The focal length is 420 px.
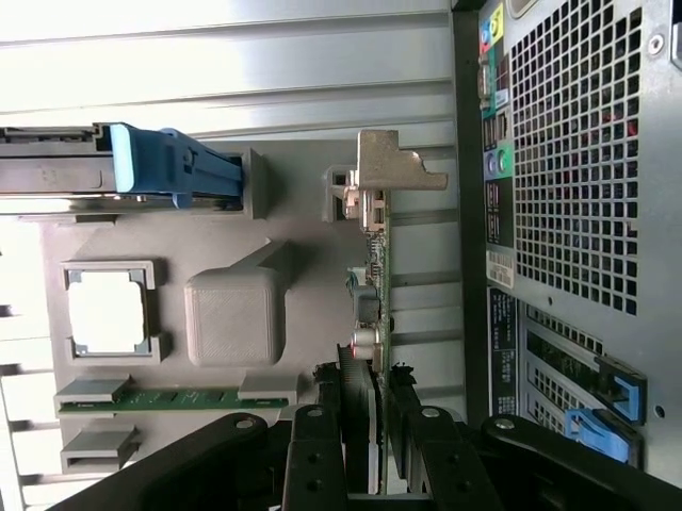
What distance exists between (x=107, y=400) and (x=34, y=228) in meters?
0.119

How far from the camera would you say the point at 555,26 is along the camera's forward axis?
16.2 centimetres

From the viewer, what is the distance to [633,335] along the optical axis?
13.3 cm

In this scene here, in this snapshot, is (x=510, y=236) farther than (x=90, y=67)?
No

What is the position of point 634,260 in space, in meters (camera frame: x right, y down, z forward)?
(0.092, 0.000, 0.130)

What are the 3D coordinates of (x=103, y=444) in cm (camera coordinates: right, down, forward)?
(-14.7, 11.5, 25.8)

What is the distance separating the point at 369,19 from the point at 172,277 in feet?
0.655

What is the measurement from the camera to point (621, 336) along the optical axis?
0.139m

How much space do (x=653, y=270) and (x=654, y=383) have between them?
0.034 m

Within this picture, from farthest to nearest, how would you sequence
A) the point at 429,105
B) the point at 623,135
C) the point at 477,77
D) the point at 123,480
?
1. the point at 429,105
2. the point at 477,77
3. the point at 623,135
4. the point at 123,480

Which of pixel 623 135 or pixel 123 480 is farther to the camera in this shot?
pixel 623 135

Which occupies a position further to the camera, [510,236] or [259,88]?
[259,88]

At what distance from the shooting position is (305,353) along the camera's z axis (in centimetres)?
27.3

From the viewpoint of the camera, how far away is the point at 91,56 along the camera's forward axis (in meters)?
0.252

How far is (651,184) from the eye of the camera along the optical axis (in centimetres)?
12.0

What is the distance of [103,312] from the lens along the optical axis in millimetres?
250

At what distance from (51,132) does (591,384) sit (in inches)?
8.86

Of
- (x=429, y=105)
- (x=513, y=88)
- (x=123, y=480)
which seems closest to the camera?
(x=123, y=480)

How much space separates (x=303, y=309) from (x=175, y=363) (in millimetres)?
91

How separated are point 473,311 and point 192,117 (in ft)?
0.695

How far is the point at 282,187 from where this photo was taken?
260 mm

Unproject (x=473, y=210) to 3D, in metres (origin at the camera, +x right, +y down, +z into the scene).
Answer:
(0.080, -0.030, 0.250)

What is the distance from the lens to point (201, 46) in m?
0.252
